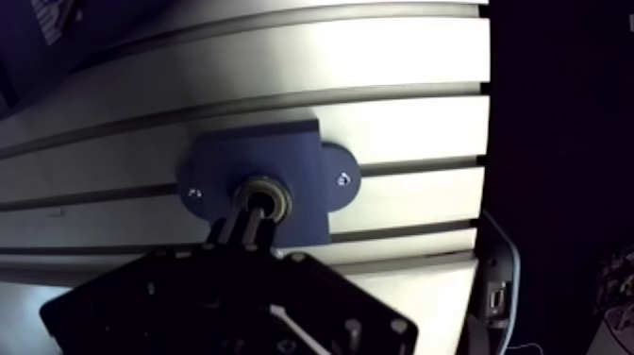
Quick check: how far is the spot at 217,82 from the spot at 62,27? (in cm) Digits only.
11.3
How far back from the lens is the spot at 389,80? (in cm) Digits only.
20.4
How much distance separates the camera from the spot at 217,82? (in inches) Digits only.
8.1
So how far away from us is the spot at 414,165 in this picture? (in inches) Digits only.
9.2
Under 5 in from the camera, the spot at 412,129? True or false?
false
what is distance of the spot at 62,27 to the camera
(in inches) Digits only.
6.8
